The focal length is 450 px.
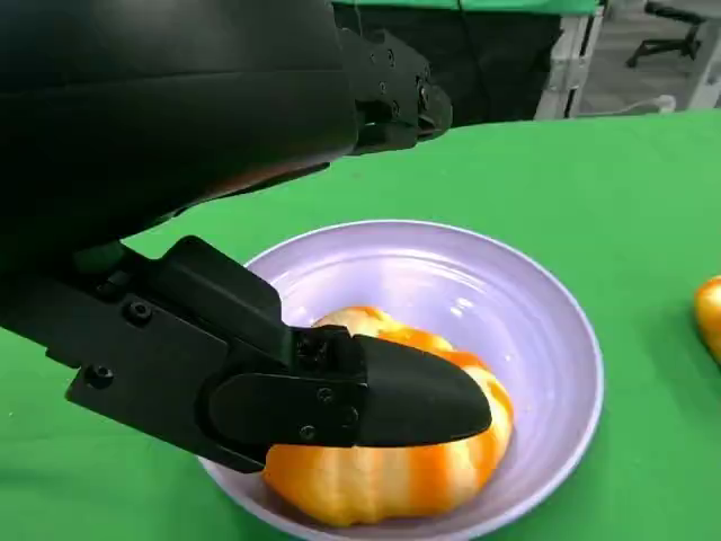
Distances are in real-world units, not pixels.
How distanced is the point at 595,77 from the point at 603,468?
303.4cm

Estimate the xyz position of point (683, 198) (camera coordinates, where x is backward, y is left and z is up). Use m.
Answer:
(-0.339, -0.245, 0.057)

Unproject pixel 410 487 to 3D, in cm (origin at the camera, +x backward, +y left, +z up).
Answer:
(-14.9, -1.5, -7.3)

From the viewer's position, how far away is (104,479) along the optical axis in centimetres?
18.6

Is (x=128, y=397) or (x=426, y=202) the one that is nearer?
(x=128, y=397)

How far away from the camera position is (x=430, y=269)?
27.2 centimetres

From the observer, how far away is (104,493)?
0.596 ft

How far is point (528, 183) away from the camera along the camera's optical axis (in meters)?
0.367

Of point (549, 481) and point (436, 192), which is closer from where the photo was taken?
point (549, 481)

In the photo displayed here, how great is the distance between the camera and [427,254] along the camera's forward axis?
27.7 cm

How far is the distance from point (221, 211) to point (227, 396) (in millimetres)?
288

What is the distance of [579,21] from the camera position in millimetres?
789

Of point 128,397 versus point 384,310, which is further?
point 384,310

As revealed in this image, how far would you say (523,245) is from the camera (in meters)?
0.302

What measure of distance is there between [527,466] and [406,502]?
0.052 m

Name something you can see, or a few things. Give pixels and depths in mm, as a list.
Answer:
- bread (389, 473): 149 mm

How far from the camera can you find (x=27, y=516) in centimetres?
17.6

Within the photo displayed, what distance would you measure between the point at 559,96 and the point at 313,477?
926mm
